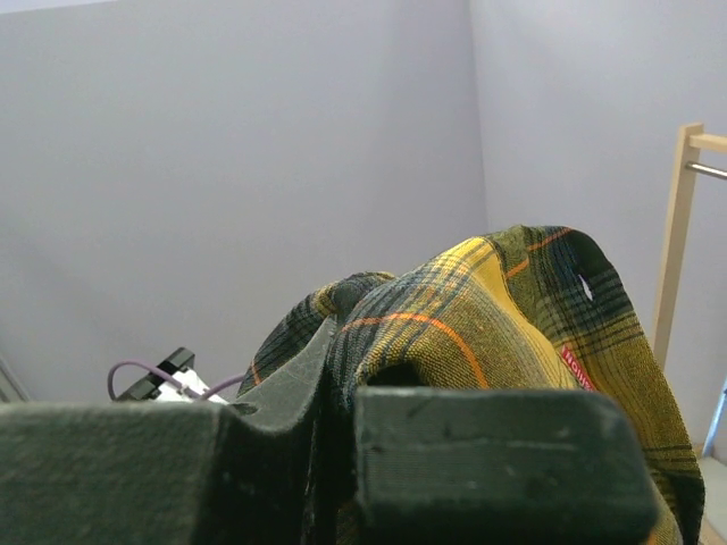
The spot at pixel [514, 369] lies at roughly 10 centimeters from the camera.
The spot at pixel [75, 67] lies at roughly 67 centimeters from the camera.
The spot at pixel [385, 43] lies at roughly 85 centimeters from the camera.
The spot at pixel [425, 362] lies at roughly 8 centimeters from the camera.
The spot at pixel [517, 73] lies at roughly 87 centimeters from the camera.
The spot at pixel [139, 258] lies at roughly 79 centimeters from the camera.
